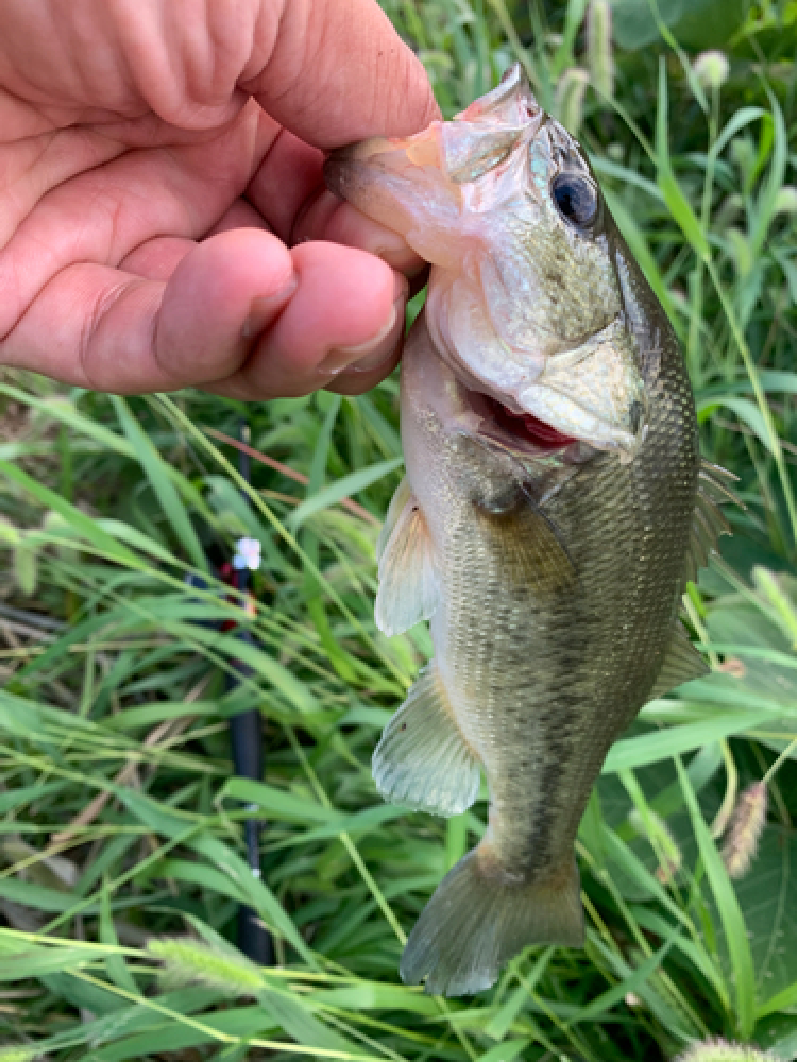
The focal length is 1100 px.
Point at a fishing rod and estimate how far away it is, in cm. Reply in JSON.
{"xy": [247, 731], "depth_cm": 45.3}
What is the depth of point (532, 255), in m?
0.288
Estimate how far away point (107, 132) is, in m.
0.341
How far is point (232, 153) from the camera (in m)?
0.351
